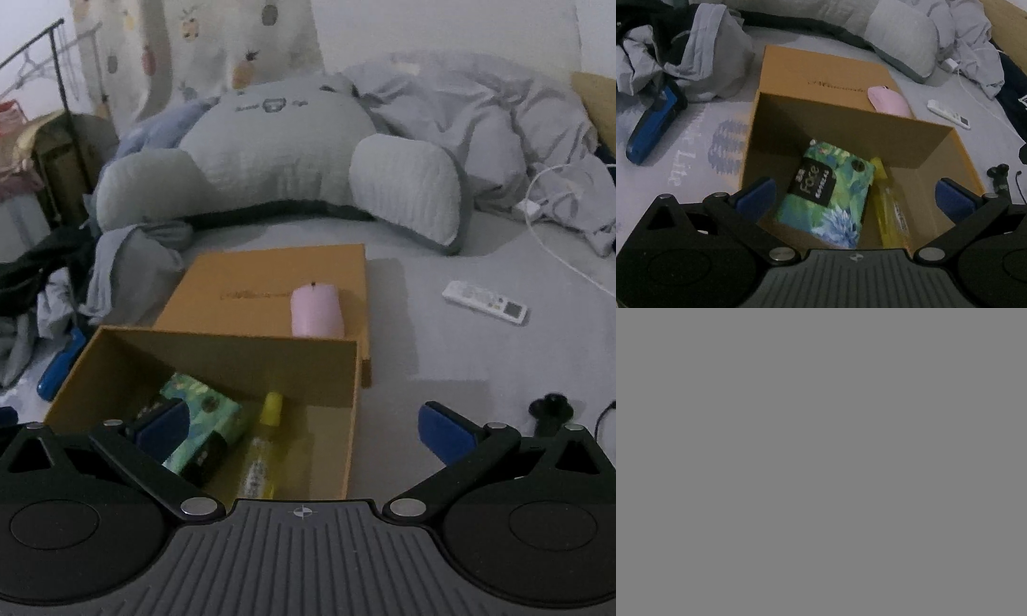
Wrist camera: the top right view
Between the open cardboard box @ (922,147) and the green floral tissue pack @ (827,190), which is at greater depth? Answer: the open cardboard box
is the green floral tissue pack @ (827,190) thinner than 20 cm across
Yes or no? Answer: yes
